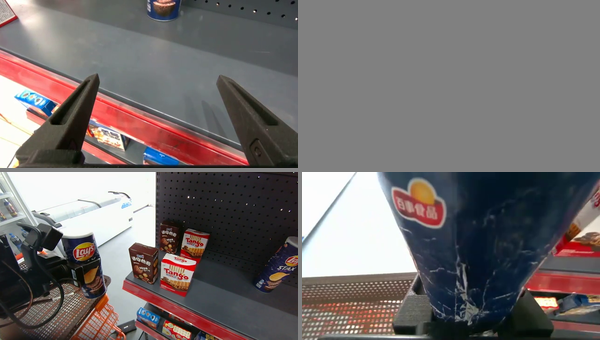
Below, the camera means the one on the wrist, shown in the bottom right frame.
Depth reading at pixel (342, 304) in centimetres? 37.8 cm.
Q: distance between pixel (342, 304) and pixel (331, 283) in centimetres? 7.8 cm.
Estimate depth: pixel (331, 283). Use centimetres. 33.0 cm.
